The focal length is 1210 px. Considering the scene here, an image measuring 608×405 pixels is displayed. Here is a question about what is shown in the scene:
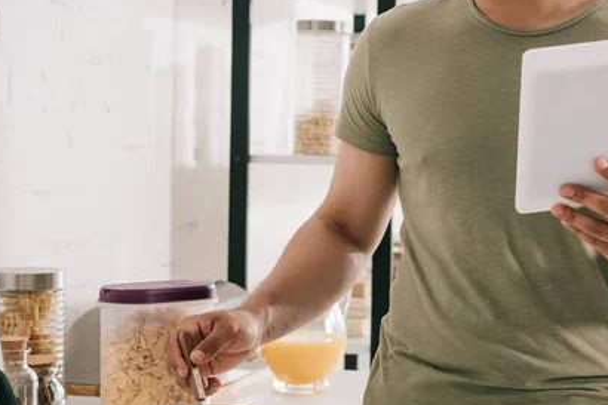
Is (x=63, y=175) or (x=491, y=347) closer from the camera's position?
(x=491, y=347)

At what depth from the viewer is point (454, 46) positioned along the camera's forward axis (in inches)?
58.7

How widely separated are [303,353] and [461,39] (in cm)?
67

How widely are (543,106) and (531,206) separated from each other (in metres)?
0.10

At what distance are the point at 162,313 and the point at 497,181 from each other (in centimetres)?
48

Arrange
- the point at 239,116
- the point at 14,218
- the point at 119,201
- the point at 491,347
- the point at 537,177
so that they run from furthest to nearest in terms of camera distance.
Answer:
1. the point at 239,116
2. the point at 119,201
3. the point at 14,218
4. the point at 491,347
5. the point at 537,177

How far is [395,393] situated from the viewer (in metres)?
1.46

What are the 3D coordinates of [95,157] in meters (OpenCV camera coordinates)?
(-0.36, -0.08, 2.10)

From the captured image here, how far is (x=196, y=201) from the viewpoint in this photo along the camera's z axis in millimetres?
2568

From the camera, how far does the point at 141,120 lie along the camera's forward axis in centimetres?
229

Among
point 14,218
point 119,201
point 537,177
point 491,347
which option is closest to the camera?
point 537,177

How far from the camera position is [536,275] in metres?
1.40

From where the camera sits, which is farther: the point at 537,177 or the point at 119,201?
the point at 119,201

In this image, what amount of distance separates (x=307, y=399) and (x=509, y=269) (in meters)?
0.64

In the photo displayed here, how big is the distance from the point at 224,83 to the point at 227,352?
131 cm

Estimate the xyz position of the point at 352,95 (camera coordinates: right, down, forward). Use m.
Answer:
(0.06, -0.14, 1.62)

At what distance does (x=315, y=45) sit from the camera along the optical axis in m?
2.53

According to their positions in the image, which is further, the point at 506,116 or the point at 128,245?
the point at 128,245

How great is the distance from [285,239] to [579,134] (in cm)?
182

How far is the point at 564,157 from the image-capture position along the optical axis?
116 cm

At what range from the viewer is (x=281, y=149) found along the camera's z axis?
9.63ft

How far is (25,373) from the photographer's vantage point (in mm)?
1522

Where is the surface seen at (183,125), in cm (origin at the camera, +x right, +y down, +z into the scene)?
(-25, -16, 248)
